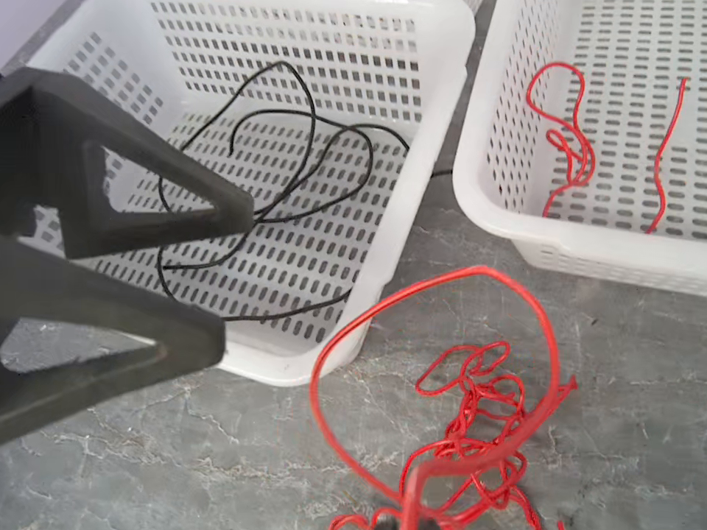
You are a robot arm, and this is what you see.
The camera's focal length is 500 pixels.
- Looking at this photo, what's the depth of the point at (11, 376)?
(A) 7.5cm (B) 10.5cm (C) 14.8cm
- C
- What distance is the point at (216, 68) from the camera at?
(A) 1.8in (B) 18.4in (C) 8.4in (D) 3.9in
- B
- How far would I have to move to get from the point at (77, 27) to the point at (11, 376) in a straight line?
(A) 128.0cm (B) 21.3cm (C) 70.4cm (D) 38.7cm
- D
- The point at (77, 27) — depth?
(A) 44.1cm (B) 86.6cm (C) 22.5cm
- A
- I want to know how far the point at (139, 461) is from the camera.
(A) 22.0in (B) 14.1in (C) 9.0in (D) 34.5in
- B
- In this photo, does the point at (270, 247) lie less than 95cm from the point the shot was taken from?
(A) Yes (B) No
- A
